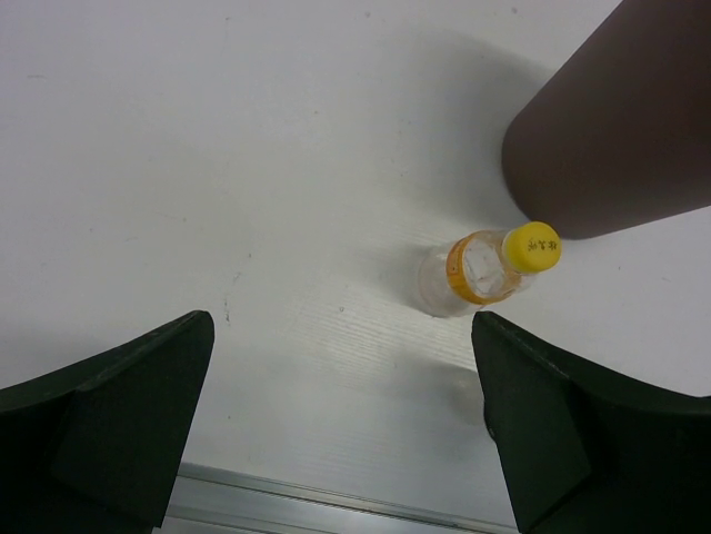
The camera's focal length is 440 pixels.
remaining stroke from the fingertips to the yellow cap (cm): 10
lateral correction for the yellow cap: right
